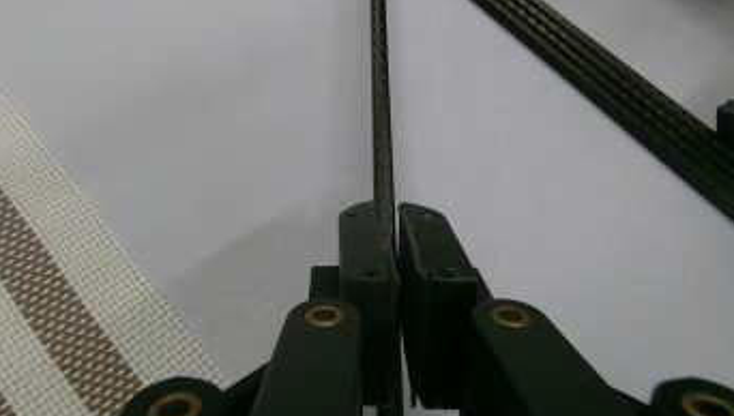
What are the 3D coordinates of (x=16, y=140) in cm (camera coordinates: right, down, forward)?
(-9.4, -1.8, 12.0)

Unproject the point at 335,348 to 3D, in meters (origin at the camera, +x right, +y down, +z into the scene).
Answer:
(-0.004, 0.019, 0.063)

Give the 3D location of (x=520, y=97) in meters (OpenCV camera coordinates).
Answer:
(0.051, -0.037, 0.159)

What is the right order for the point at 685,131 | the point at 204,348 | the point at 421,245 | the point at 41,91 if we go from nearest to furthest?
the point at 421,245 → the point at 204,348 → the point at 41,91 → the point at 685,131

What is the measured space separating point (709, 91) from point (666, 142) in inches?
1.68

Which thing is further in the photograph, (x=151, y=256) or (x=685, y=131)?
(x=685, y=131)

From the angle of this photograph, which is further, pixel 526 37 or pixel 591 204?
pixel 526 37

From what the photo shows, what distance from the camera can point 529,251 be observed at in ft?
0.44

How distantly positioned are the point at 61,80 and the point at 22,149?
0.079ft

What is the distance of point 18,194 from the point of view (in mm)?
114

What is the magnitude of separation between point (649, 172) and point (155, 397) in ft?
0.52

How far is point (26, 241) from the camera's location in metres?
0.11

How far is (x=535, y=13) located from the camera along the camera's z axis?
17.3 centimetres

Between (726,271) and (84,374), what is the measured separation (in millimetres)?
179

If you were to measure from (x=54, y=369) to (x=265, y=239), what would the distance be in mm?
56

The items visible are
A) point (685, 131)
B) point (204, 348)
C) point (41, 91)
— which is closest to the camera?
point (204, 348)

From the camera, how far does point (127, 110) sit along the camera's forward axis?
130mm

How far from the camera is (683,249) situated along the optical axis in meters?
0.14

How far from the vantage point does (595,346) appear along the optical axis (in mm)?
127

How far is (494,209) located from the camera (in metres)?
0.14

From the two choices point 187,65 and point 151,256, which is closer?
point 151,256

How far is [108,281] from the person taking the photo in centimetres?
10.9

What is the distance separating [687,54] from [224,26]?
17.4cm
